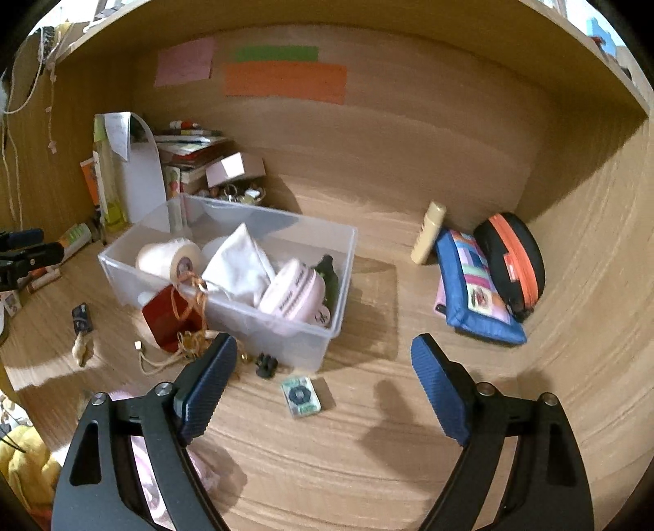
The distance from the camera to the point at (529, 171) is 275 mm.
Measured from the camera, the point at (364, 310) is 296 mm away.
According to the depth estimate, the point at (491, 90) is 228 mm from the camera.
